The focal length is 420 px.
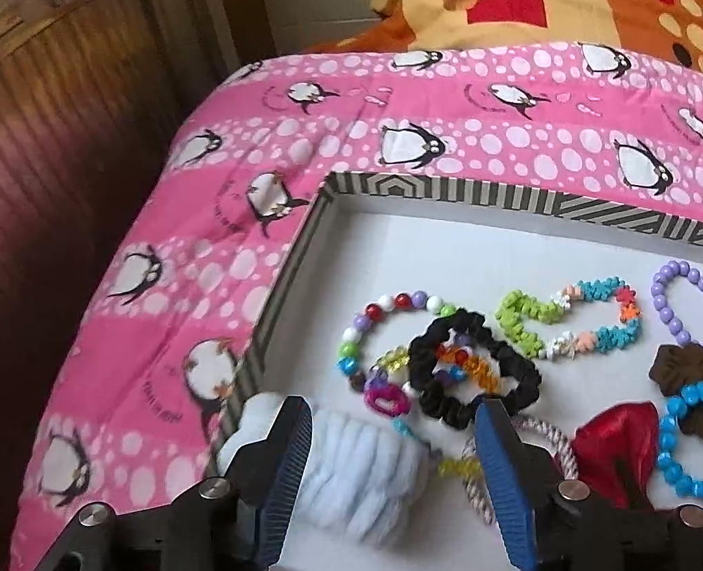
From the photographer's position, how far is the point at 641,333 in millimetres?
201

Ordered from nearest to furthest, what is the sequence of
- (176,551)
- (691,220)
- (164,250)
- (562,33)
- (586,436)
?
(176,551), (586,436), (691,220), (164,250), (562,33)

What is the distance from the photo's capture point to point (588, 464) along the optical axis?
154mm

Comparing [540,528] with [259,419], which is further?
[259,419]

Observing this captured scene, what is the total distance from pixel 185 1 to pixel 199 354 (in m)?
0.541

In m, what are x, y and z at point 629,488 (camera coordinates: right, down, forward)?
(0.120, 0.088, 0.139)

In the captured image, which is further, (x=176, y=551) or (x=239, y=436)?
(x=239, y=436)

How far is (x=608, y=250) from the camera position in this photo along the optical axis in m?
0.237

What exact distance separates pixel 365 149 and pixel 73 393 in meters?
0.277

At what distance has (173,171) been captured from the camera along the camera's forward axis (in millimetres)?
342

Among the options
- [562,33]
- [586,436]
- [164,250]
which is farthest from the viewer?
[562,33]

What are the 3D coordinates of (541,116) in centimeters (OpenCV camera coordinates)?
(15.5, -14.4, 30.9)

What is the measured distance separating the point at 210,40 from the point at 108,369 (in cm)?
55.0

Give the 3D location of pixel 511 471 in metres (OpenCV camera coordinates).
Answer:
(0.034, 0.040, 0.080)

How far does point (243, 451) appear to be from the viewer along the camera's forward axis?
91 millimetres

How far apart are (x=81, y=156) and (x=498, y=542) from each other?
501 mm

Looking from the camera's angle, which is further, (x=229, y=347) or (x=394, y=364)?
(x=229, y=347)

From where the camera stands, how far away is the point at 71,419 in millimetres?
216

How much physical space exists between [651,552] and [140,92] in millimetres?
601

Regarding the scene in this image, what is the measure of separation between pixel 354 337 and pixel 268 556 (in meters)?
0.157

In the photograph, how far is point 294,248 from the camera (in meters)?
0.230

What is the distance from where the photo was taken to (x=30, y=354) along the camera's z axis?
12.95 inches

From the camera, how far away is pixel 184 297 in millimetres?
259
